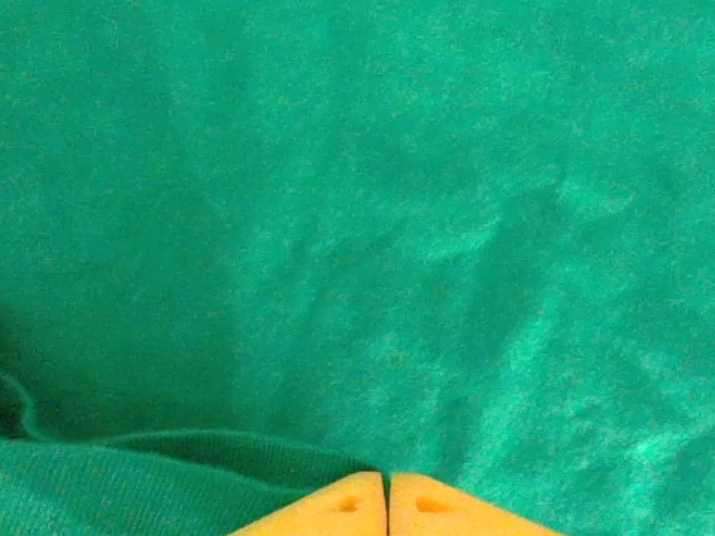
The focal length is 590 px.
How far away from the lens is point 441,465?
0.396 feet

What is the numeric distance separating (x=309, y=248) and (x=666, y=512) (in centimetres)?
10.4

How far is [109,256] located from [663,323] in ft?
0.39

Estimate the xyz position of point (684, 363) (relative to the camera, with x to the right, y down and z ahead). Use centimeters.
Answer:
(7.7, 2.2, 13.3)

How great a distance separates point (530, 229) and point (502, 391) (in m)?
0.04

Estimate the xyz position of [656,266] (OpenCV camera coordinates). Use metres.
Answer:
(0.068, 0.000, 0.131)

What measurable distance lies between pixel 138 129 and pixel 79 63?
1.5 centimetres

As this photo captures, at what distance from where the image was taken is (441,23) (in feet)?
0.39

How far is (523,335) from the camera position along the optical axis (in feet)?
0.41

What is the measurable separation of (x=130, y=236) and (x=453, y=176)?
6.3cm

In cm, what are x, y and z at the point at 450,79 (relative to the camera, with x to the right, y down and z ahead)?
(1.9, -3.8, 12.0)

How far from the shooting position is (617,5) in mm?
127

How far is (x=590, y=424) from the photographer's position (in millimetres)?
128

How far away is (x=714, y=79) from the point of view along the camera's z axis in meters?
0.13

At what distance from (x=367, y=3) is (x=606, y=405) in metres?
0.10

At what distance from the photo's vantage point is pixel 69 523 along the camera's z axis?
9.4 cm

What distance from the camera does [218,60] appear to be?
111 millimetres

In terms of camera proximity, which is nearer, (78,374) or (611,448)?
(78,374)

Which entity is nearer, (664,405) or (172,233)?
(172,233)

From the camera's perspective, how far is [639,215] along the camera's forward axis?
12.9 centimetres
